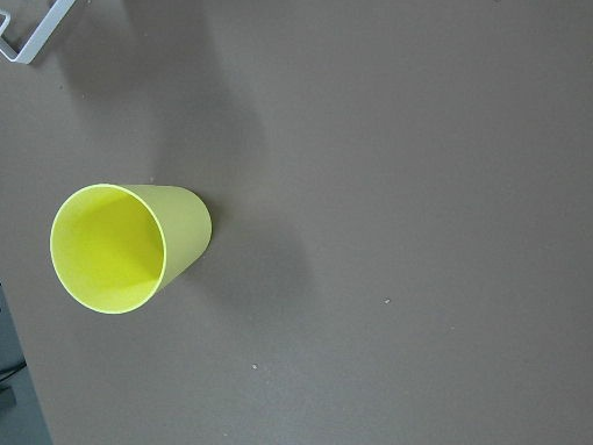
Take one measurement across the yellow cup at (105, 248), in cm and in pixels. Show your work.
Physical span ≈ 9.7 cm
Edges: (50, 247), (204, 251)
Span in pixels = √((204 - 50)² + (251 - 247)²) = 154 px
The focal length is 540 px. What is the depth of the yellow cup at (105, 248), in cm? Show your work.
Depth = focal length × physical span / span in pixels = 540 × 9.7 / 154 = 34.0 cm
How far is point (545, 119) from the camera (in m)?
0.33
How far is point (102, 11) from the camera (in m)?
0.40
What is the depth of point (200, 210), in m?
0.37
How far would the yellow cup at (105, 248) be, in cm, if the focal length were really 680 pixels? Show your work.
Depth = focal length × physical span / span in pixels = 680 × 9.7 / 154 = 42.8 cm
